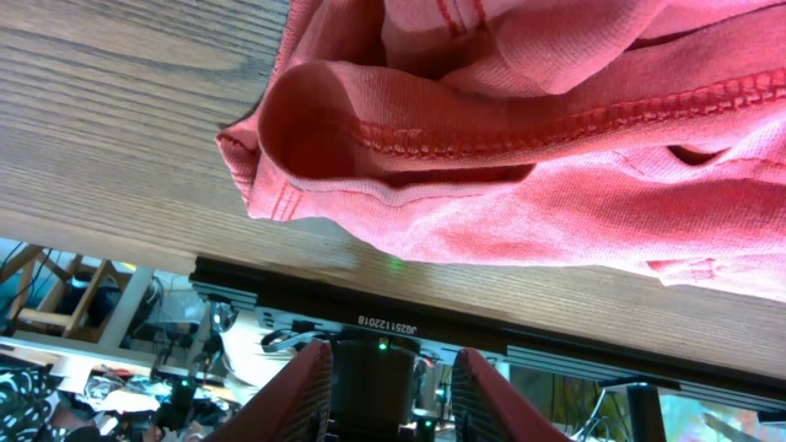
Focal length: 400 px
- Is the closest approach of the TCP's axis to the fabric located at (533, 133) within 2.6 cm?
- no
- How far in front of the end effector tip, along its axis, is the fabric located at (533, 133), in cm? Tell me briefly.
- The fabric located at (533, 133) is 0.9 cm ahead.
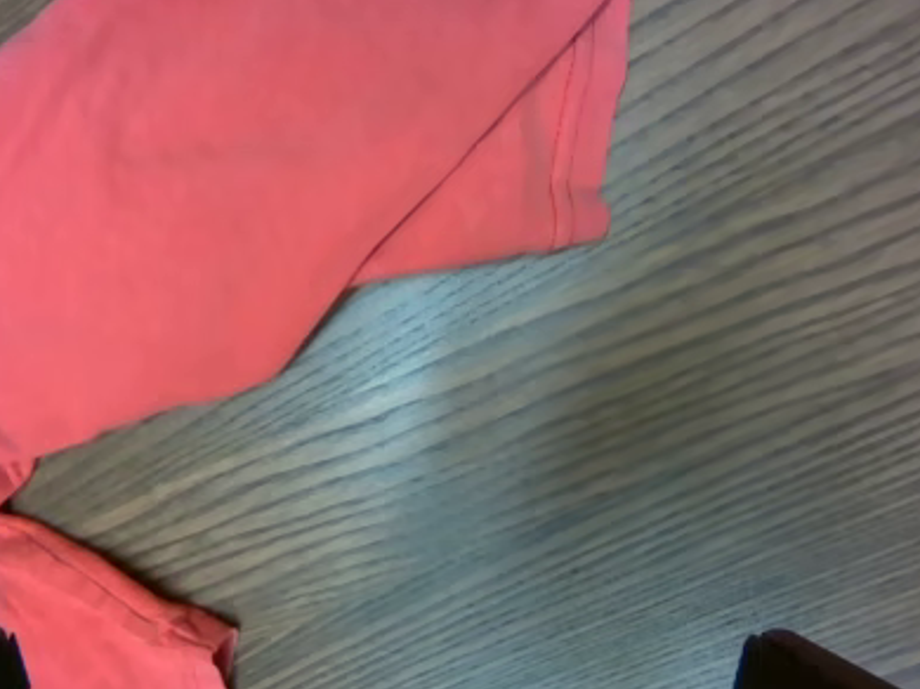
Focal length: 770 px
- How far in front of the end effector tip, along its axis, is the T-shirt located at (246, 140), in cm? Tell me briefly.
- The T-shirt is 21.9 cm ahead.
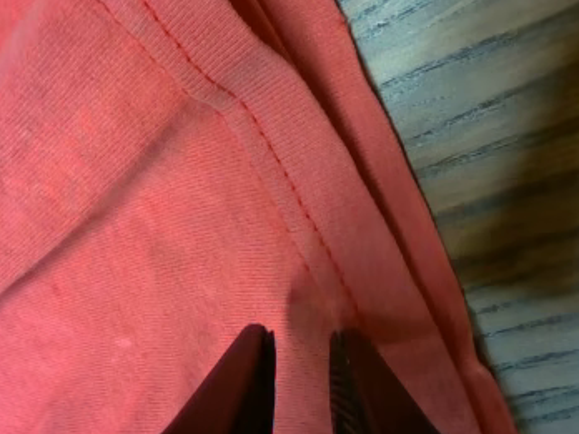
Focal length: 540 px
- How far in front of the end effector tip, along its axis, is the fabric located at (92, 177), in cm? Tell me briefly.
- The fabric located at (92, 177) is 3.0 cm ahead.
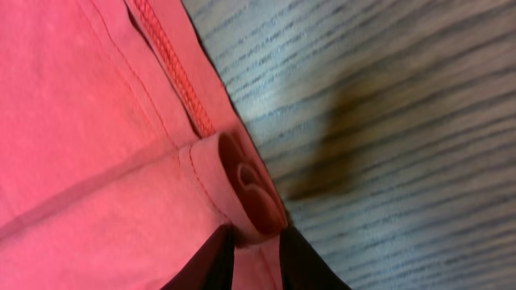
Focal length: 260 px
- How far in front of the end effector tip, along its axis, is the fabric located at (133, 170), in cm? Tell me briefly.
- The fabric located at (133, 170) is 3.5 cm ahead.
